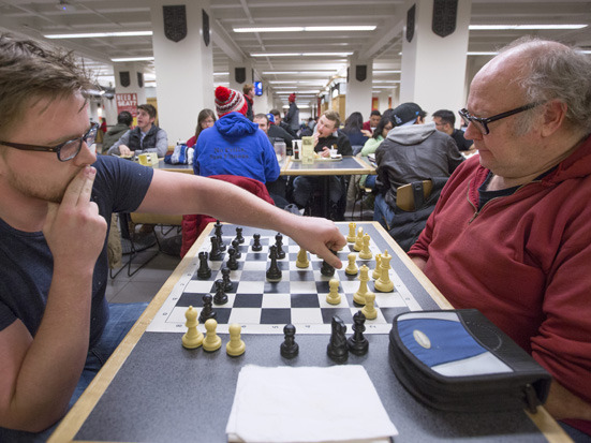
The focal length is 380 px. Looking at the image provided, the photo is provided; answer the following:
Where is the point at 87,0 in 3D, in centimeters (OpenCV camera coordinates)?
(-410, -435, 729)

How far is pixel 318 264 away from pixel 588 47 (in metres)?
14.4

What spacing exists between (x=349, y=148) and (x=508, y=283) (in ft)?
14.4

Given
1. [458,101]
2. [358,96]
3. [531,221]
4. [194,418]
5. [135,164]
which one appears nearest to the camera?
[194,418]

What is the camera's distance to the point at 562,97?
1.15 m

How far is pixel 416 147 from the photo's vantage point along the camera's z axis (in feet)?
10.5

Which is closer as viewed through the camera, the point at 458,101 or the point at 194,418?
the point at 194,418

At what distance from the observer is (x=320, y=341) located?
37.1 inches

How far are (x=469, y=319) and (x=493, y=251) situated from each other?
41 centimetres

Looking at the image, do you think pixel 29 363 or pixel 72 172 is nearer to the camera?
pixel 29 363

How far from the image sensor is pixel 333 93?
1832cm

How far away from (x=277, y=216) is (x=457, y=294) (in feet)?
2.23

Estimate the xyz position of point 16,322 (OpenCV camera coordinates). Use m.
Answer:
(-0.63, 0.23, 0.83)

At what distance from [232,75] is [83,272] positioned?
42.4 feet

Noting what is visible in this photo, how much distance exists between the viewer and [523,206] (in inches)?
47.2

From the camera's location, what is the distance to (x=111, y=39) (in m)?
10.8

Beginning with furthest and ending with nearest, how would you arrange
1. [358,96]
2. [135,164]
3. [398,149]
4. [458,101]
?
[358,96] > [458,101] > [398,149] > [135,164]

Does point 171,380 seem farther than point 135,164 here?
No

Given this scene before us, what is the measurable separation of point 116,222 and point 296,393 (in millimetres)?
2704

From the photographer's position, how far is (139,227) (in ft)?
15.1

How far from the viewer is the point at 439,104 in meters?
6.82

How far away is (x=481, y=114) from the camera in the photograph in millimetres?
1301

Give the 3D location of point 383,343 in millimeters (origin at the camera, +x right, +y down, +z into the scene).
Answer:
(215, 300, 936)
